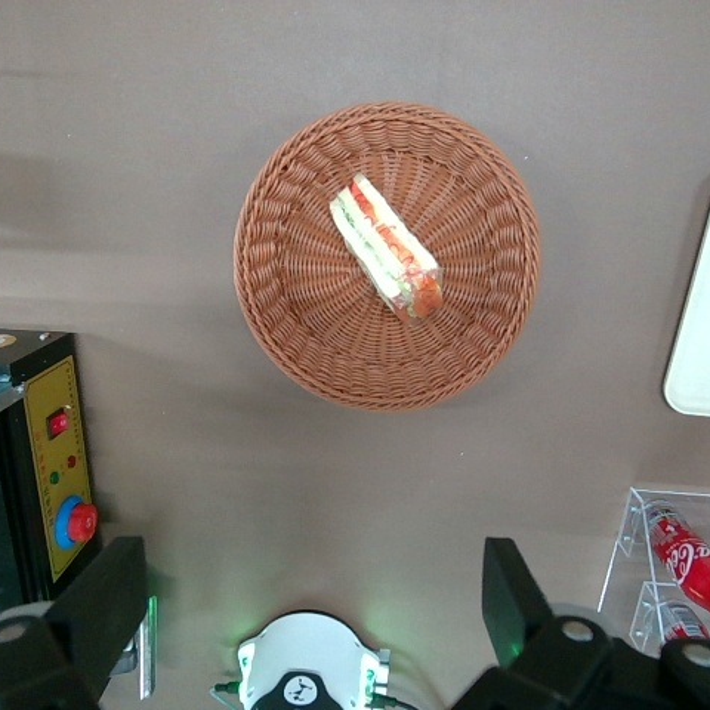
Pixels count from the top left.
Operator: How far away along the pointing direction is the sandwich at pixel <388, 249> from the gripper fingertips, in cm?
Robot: 35.1 cm
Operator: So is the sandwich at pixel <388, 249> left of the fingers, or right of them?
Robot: right
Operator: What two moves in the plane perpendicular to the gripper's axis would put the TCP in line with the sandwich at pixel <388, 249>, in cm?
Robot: right 3.7 cm, up 9.3 cm
